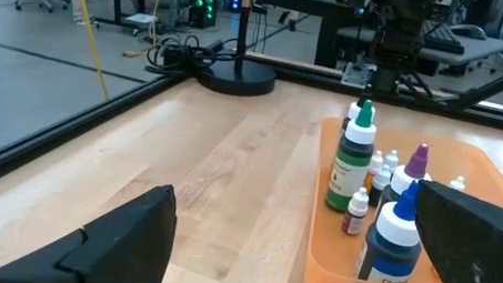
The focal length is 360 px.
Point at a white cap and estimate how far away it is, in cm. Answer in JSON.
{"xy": [395, 229], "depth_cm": 22.3}
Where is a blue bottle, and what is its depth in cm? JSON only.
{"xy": [391, 251], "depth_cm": 22.6}
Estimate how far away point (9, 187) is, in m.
0.348
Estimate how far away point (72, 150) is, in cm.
42.1
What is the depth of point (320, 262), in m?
0.314
